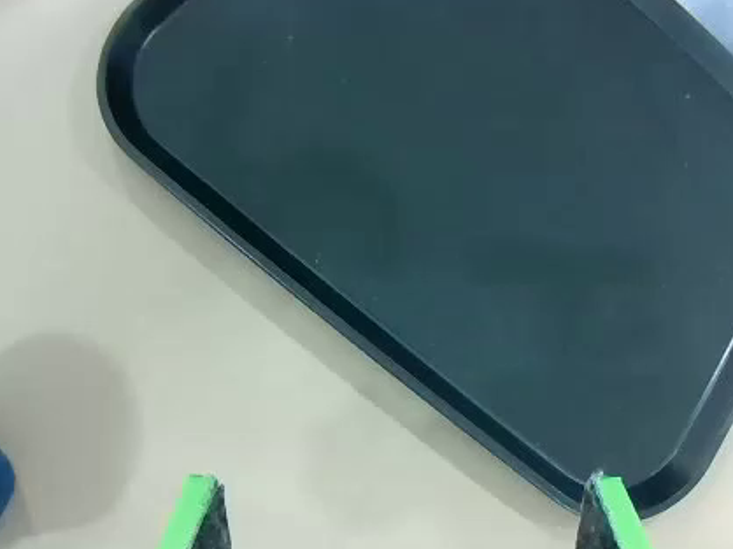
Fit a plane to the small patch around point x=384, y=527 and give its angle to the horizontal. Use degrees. approx. 0°
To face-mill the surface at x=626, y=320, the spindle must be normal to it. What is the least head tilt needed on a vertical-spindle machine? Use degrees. approx. 0°
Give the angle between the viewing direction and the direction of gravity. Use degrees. approx. 14°
